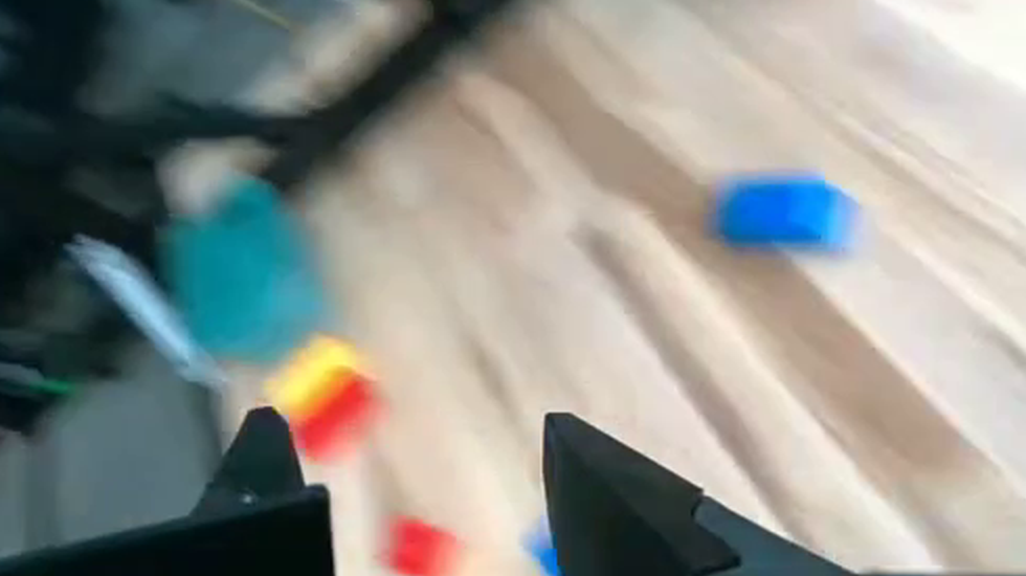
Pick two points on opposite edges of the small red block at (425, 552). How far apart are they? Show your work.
Actual size ≈ 3.9 cm
Edges: (393, 542), (452, 562)
Size in the image = sqrt((452 - 393)^2 + (562 - 542)^2) = 62 px
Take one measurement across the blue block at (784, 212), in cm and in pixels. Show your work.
Actual size ≈ 3.9 cm
Edges: (783, 246), (787, 175)
Size in the image = sqrt((787 - 783)^2 + (246 - 175)^2) = 71 px
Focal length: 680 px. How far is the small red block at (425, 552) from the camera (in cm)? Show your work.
Distance = focal length * actual size / size in the image = 680 * 3.9 / 62 = 42.8 cm
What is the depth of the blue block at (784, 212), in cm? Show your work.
Distance = focal length * actual size / size in the image = 680 * 3.9 / 71 = 37.4 cm
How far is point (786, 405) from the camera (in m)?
0.345
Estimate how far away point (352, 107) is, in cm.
58.2
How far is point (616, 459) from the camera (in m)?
0.089
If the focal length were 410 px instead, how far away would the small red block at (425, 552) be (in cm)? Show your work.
Distance = focal length * actual size / size in the image = 410 * 3.9 / 62 = 25.8 cm
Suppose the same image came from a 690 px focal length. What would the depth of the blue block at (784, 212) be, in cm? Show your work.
Distance = focal length * actual size / size in the image = 690 * 3.9 / 71 = 37.9 cm
